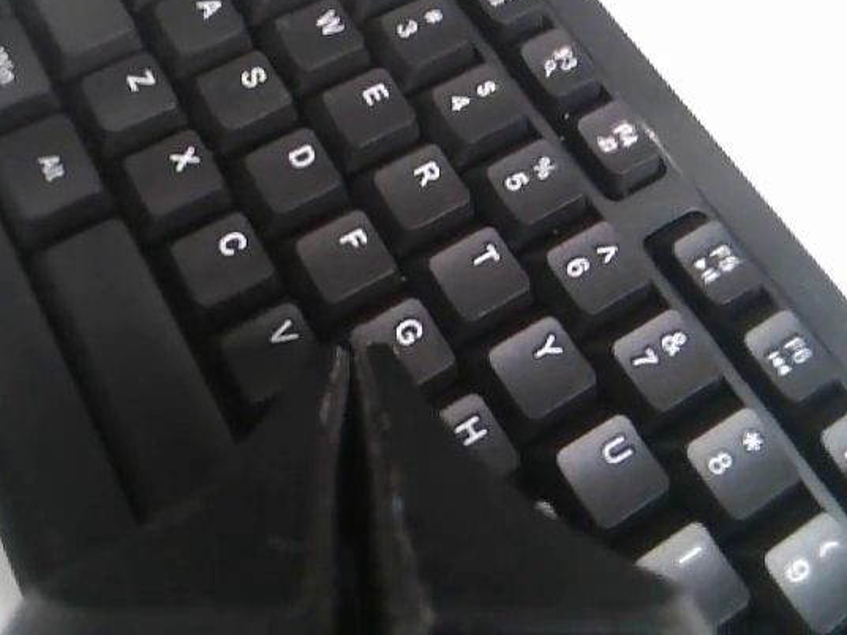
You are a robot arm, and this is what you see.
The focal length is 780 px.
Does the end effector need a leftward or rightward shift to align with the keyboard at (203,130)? Left
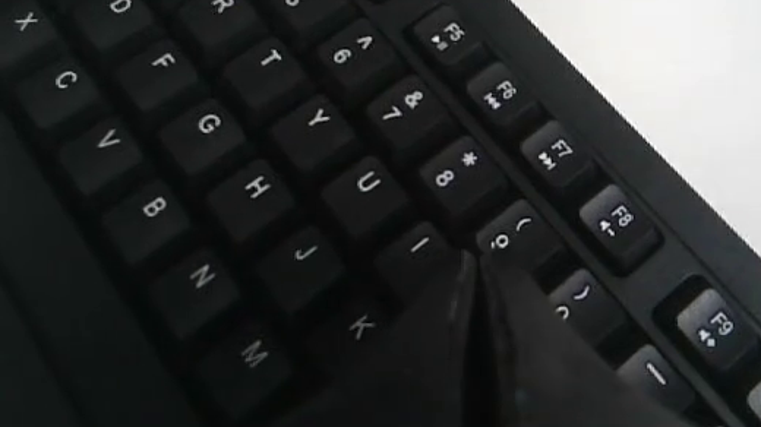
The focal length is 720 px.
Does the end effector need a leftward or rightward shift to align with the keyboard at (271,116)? Left
